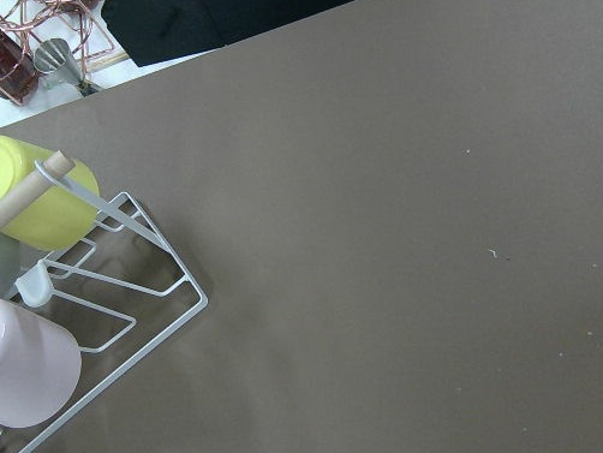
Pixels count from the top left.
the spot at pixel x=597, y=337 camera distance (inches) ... 15.9
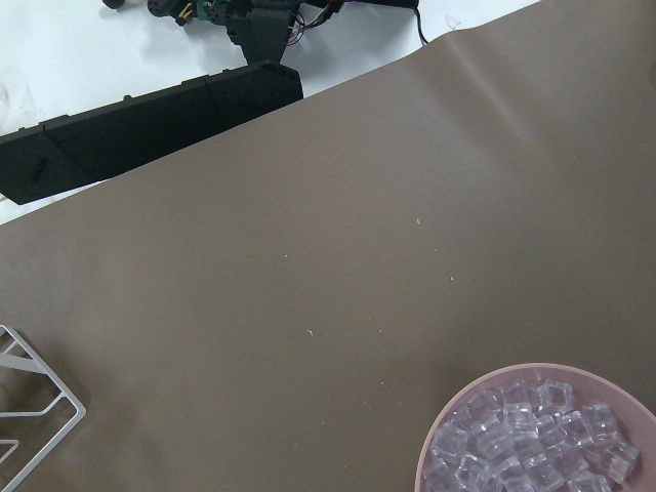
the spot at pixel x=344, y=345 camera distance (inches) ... 18.6
